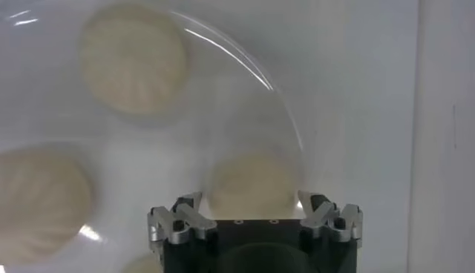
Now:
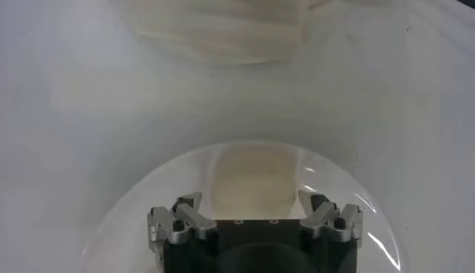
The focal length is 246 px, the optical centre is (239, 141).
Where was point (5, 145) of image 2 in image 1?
out of view
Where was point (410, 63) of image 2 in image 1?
out of view
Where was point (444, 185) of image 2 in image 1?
[350, 89]
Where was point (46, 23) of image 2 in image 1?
out of view
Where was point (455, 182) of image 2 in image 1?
[360, 87]
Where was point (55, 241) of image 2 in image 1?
out of view
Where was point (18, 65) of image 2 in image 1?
out of view
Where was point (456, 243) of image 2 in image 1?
[358, 146]
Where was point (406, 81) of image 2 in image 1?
out of view
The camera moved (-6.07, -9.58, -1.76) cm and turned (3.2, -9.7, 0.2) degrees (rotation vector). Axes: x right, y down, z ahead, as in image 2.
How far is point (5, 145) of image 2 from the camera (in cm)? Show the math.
Match in image 1: out of view, so can't triangulate
Depth by eye ≈ 22.1 cm
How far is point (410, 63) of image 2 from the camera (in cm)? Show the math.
Match in image 1: out of view, so can't triangulate
Depth by eye ≈ 27.7 cm
